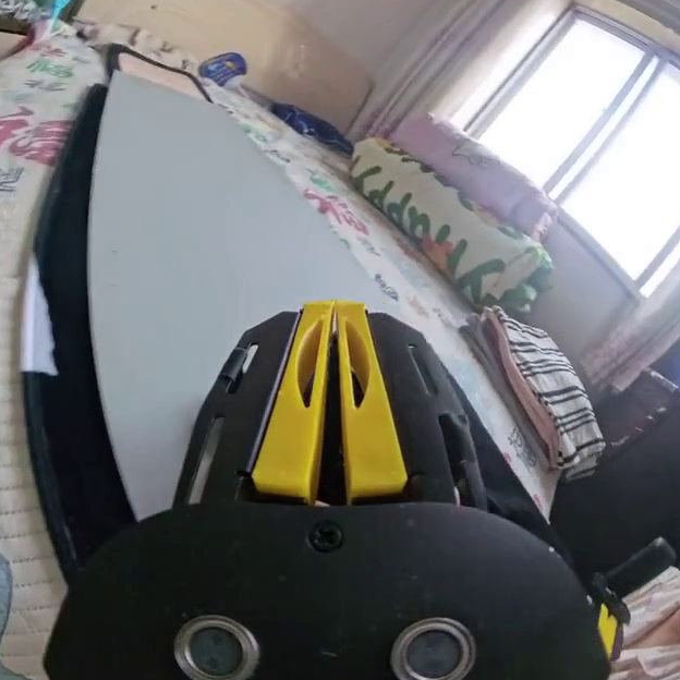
Next, the distance between the board at (210, 232) and pixel (332, 106). Measure in m. Tell me briefly.
The board at (210, 232) and pixel (332, 106) are 3.22 m apart.
distance pixel (258, 86) and pixel (278, 51)
Measure in m. Tell me briefly.
Between pixel (258, 86) and pixel (278, 51), the distance is 0.40 m.
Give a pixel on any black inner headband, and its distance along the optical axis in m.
The camera can't see the black inner headband from here.
At which pixel can you see the rolled green-patterned quilt, and how far away, in m?
(450, 221), 1.50 m
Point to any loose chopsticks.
I don't see any loose chopsticks in this image.
